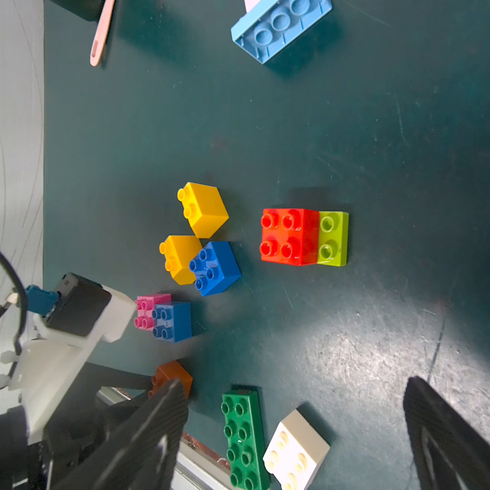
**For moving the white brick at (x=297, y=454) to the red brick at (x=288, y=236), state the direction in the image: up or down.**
up

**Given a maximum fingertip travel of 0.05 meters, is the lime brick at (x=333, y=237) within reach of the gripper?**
No

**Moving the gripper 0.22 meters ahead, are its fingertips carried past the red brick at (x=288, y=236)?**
Yes

